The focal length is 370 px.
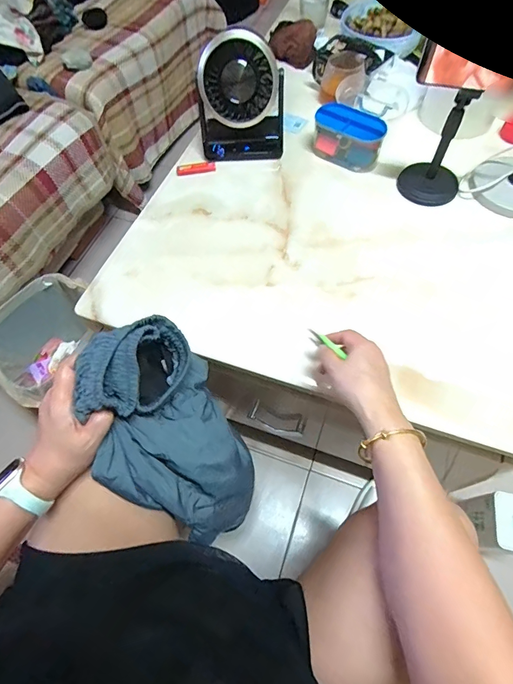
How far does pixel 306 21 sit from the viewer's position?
0.927 metres

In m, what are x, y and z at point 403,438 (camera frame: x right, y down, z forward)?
(0.144, 0.094, 0.364)

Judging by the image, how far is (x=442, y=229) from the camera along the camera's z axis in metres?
0.683

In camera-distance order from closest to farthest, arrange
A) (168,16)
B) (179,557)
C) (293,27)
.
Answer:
(179,557) < (293,27) < (168,16)

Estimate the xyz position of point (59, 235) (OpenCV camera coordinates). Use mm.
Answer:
(-518, -280, 981)

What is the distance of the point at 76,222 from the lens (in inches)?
40.50

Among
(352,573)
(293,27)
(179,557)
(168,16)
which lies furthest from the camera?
(168,16)

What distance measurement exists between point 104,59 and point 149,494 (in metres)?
1.225

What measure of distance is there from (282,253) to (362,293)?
0.506 ft

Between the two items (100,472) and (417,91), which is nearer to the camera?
(100,472)

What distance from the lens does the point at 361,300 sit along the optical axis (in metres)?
0.602

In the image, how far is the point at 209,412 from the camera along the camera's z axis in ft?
1.723

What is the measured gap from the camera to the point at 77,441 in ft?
1.251

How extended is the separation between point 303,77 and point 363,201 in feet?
1.322

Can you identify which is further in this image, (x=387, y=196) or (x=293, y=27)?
(x=293, y=27)

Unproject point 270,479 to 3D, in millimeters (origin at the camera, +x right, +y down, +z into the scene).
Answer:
(33, 326, 882)

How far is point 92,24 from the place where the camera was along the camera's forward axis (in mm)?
1189

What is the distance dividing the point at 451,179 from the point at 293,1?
0.823m

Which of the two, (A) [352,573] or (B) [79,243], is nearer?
(A) [352,573]

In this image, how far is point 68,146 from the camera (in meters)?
0.963

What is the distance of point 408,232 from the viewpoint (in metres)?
0.680

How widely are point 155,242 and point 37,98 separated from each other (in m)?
0.722

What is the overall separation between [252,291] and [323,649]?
1.551 ft
